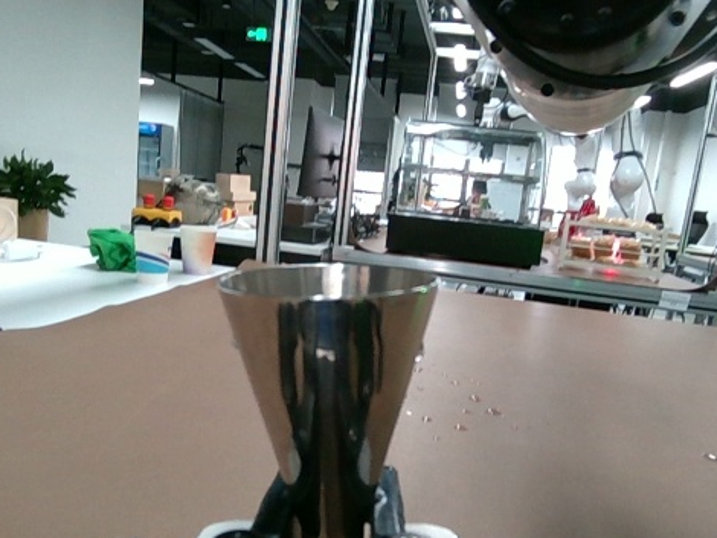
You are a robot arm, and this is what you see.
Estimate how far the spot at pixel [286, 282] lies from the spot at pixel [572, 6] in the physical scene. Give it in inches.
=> 7.8 inches
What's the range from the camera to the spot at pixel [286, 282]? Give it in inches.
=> 4.9 inches
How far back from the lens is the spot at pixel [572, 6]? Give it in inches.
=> 9.9 inches
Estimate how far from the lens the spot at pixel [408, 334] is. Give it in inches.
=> 4.1 inches
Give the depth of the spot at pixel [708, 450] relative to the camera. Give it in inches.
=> 19.5 inches
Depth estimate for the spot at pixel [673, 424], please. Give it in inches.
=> 21.8 inches
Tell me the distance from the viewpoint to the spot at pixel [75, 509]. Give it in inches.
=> 12.5 inches
